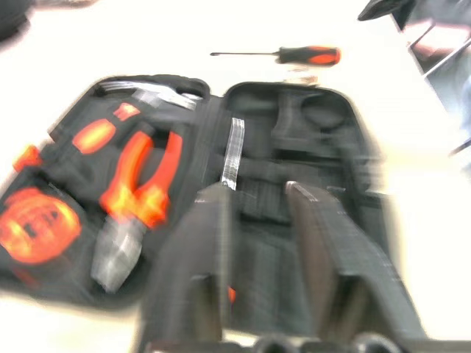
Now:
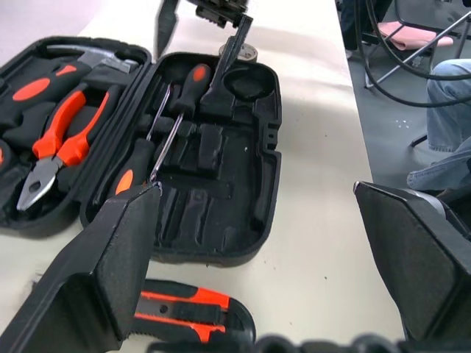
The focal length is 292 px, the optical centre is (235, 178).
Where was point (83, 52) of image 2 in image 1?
[142, 90]
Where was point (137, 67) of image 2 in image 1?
[200, 102]
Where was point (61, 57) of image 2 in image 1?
[118, 97]
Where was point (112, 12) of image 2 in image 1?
[160, 45]
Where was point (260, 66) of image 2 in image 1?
[329, 91]
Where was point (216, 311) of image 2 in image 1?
out of view
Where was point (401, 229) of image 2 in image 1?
on the gripper
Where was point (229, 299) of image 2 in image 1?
out of view
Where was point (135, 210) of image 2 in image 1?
on the gripper
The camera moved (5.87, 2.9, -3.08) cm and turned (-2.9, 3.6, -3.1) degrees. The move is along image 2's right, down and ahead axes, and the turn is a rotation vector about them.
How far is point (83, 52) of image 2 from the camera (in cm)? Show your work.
In image 1: (142, 90)
Lens distortion: small
Without the rotation = (142, 90) rotated by (2.9, -3.6, 3.1) degrees = (125, 66)
Disparity in x = 125 - 83 = 42 px
Pixels from centre = 125 - 235 = -110 px
Depth = (focal length × move right - pixels from centre × move ahead) / disparity = (292 × 5.87 - (-110) × (-3.08)) / 42 = (1714.04 - 338.8) / 42 = 1375.24 / 42 = 32.7 cm
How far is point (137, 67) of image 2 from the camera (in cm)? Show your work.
In image 1: (200, 102)
Lens distortion: small
Without the rotation = (200, 102) rotated by (2.9, -3.6, 3.1) degrees = (185, 83)
Disparity in x = 185 - 137 = 48 px
Pixels from centre = 185 - 235 = -50 px
Depth = (focal length × move right - pixels from centre × move ahead) / disparity = (292 × 5.87 - (-50) × (-3.08)) / 48 = (1714.04 - 154) / 48 = 1560.04 / 48 = 32.5 cm
